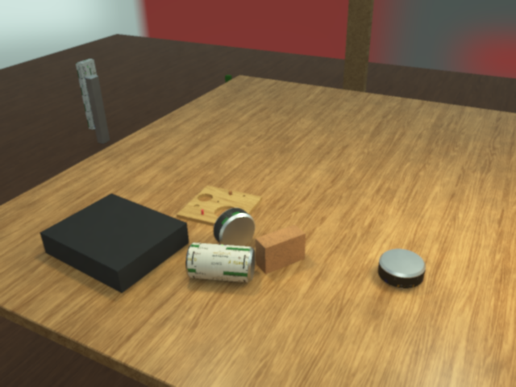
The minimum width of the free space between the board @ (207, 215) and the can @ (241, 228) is 2.9 cm.
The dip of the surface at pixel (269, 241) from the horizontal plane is 1 deg.
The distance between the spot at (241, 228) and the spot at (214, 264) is 12.2 cm.
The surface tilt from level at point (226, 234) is 89 deg.
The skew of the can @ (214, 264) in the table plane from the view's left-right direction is 8 deg.
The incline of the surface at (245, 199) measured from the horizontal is 1 deg.
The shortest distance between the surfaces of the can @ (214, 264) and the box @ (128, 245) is 5.7 cm.
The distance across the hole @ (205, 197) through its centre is 3.8 cm.
